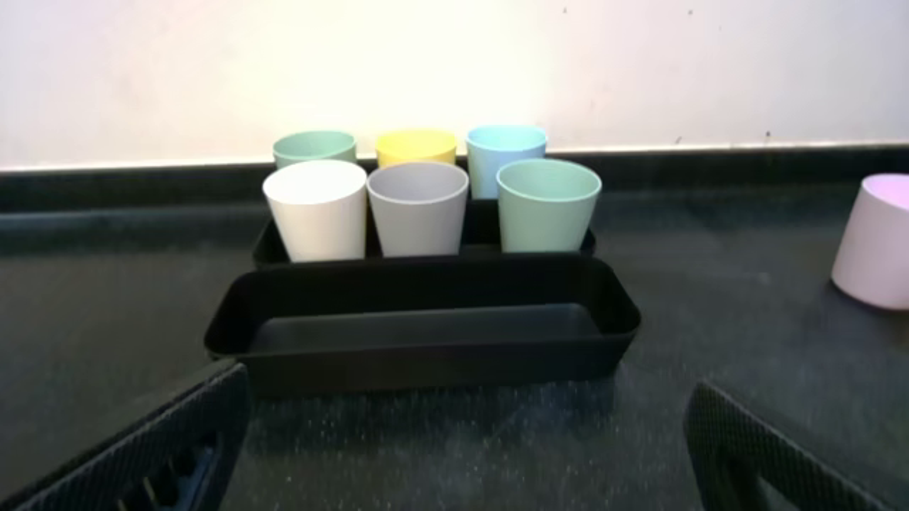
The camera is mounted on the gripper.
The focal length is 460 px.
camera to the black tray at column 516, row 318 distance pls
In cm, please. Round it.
33 cm
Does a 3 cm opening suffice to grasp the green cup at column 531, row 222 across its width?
no
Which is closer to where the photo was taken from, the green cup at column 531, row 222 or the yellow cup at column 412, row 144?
the green cup
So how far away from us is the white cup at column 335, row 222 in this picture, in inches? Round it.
13 in
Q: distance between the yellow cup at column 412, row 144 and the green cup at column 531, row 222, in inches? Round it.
6 in
